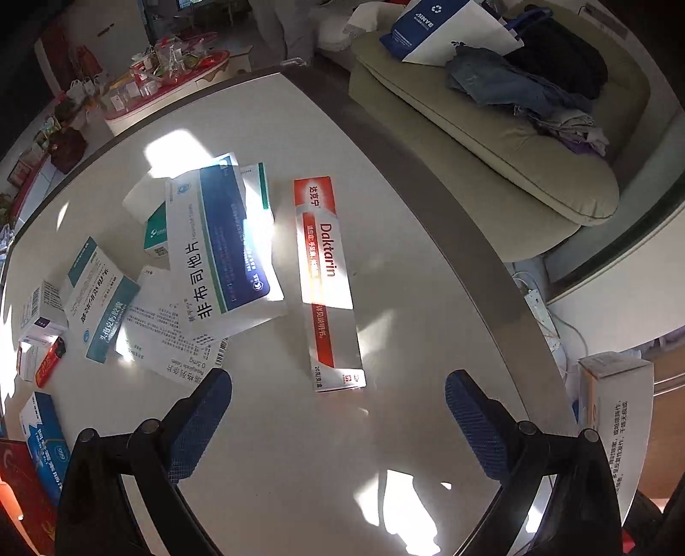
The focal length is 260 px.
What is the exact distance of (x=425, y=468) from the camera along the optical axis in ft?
0.422

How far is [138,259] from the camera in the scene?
176mm

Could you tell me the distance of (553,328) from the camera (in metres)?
0.716

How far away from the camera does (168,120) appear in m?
0.256

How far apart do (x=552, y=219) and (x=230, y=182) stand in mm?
594

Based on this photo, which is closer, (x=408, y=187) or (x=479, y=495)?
(x=479, y=495)

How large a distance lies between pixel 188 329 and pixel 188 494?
4.64 inches

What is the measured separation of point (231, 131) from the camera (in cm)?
23.4

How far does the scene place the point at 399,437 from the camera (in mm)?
136

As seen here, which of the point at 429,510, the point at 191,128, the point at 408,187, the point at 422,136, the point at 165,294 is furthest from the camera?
the point at 422,136

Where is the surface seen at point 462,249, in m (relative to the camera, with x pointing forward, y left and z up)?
(0.181, -0.094, 0.034)

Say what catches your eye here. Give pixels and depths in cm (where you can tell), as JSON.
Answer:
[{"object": "red lighter", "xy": [50, 359]}, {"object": "teal box", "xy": [102, 308]}, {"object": "paper bag", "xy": [445, 30]}, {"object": "beige sofa", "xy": [492, 141], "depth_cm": 41.8}, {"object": "white table", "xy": [407, 265], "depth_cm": 17.5}, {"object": "cluttered red tray", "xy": [171, 69]}]

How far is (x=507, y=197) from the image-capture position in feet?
1.554

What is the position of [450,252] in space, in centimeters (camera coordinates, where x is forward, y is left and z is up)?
(17.9, -8.2, 3.1)

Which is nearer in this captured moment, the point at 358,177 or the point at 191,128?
the point at 358,177

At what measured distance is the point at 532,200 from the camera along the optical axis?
0.424m

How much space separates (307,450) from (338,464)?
0.020m

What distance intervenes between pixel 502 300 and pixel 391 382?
10.3 centimetres
